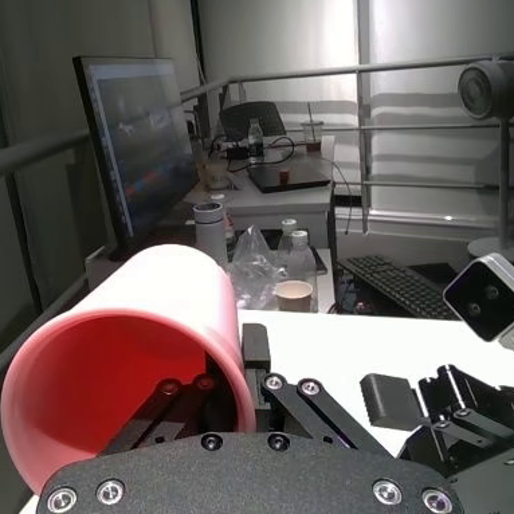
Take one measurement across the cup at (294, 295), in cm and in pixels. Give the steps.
True size ≈ 6.2 cm
Opposite edges: (275, 294), (310, 297)
Apparent size = sqrt((310 - 275)^2 + (297 - 294)^2) = 35 px
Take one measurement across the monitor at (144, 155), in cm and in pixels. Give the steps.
True size ≈ 34.6 cm
Opposite edges: (122, 60), (160, 219)
Apparent size = sqrt((160 - 122)^2 + (219 - 60)^2) = 163 px
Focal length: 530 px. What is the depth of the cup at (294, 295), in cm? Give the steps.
Distance from the camera = focal length * true size / apparent size = 530 * 6.2 / 35 = 93.9 cm
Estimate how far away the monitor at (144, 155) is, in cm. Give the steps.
Distance from the camera = focal length * true size / apparent size = 530 * 34.6 / 163 = 112.5 cm
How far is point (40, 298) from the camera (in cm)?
137.1
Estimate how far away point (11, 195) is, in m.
1.281
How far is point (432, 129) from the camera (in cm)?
285.2
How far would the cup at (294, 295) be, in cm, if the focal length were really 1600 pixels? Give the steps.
Distance from the camera = focal length * true size / apparent size = 1600 * 6.2 / 35 = 283.4 cm
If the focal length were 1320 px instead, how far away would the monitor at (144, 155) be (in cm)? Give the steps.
Distance from the camera = focal length * true size / apparent size = 1320 * 34.6 / 163 = 280.2 cm
